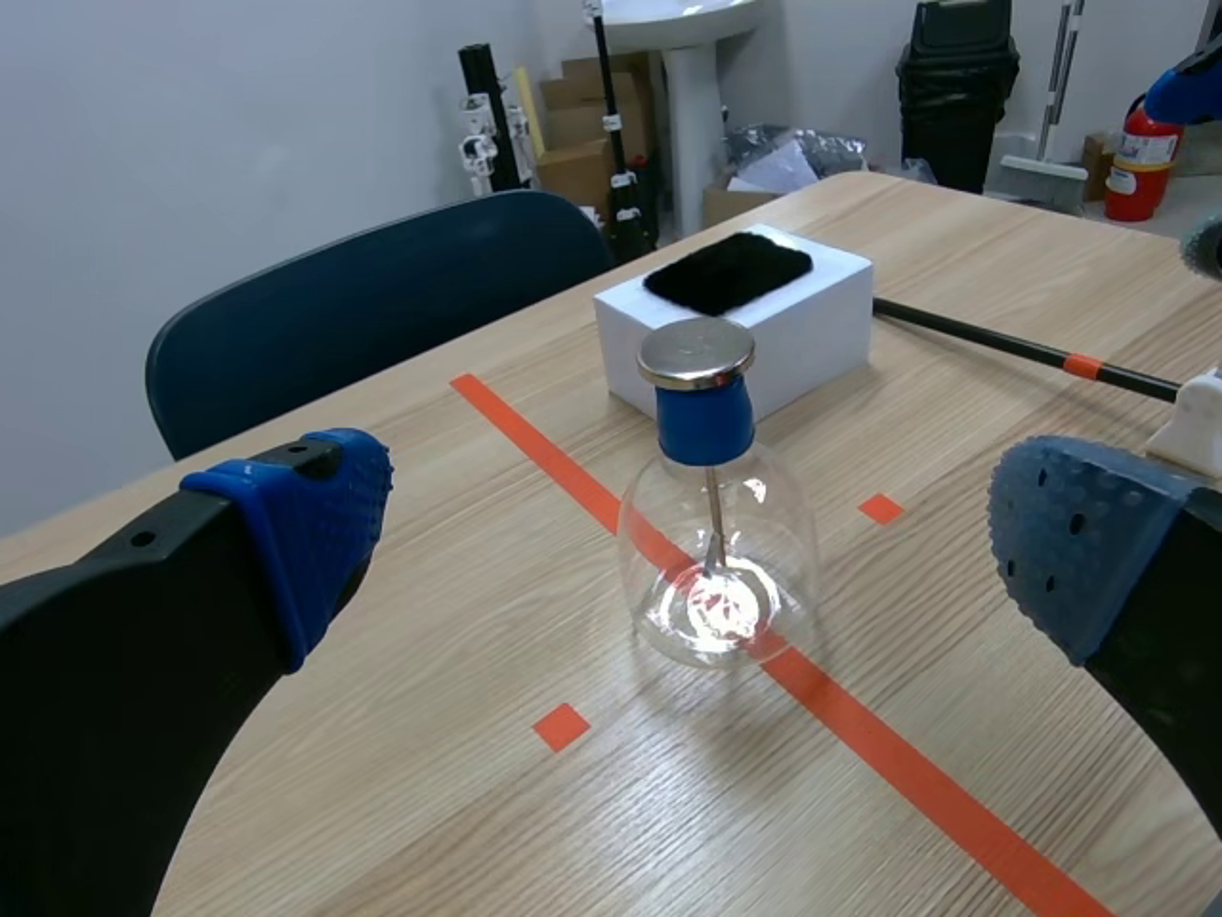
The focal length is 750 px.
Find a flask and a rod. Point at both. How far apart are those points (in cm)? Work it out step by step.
Flask: pixel (718, 553), depth ≈ 31.4 cm
Rod: pixel (1075, 363), depth ≈ 46.5 cm
Difference in the image plane ≈ 26.4 cm
Depth difference = 46.5 - 31.4 = 15.1 cm
Straight-line distance = sqrt(difference in the image plane^2 + depth difference^2) = sqrt(26.4^2 + 15.1^2) = 30.4 cm
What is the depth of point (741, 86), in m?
2.409
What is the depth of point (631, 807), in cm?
31.1
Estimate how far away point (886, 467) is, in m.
0.454
